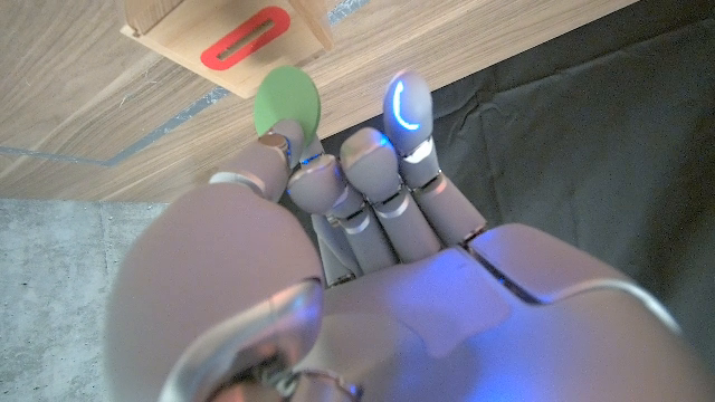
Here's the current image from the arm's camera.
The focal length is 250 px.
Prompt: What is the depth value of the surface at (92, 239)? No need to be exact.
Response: 552 mm

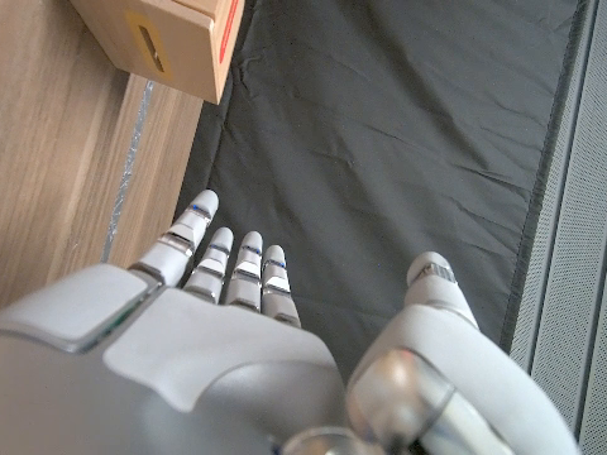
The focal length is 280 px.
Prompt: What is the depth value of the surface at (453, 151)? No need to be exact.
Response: 701 mm

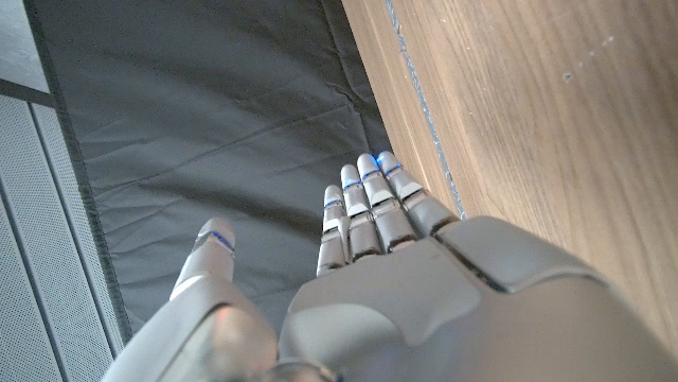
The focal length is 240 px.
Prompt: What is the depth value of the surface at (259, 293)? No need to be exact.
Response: 613 mm

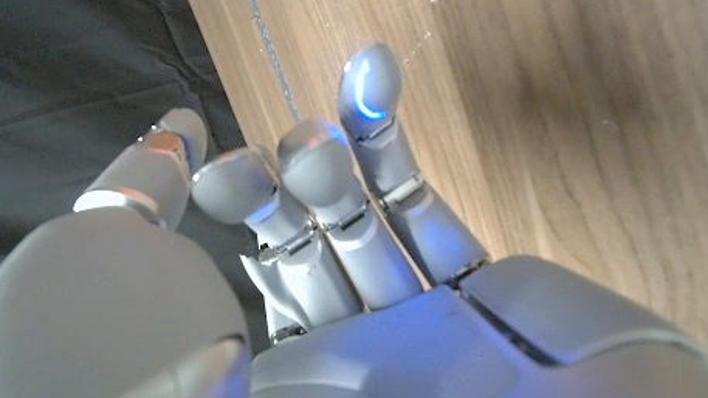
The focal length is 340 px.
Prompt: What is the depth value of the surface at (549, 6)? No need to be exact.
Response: 154 mm

